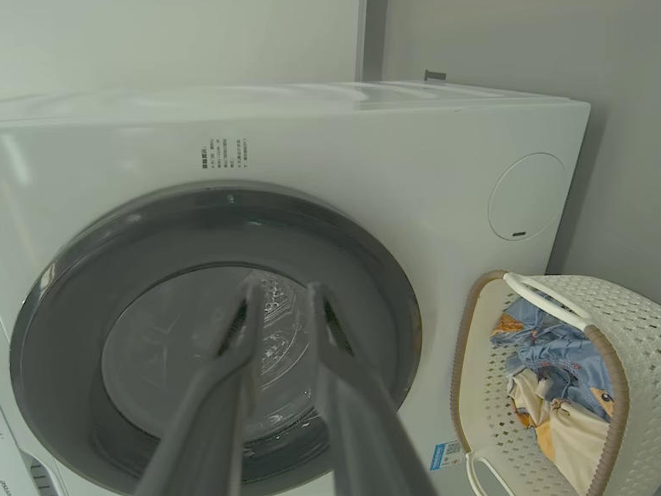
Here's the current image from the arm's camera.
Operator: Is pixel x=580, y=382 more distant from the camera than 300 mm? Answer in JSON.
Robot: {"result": true}
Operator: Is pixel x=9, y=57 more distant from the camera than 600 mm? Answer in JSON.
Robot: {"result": true}
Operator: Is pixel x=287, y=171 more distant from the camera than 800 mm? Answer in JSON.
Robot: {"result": false}
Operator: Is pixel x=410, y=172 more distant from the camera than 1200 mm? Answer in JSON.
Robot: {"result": false}
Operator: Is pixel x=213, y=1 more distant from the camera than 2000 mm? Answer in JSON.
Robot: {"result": false}
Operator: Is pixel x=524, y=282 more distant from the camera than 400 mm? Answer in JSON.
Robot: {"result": true}
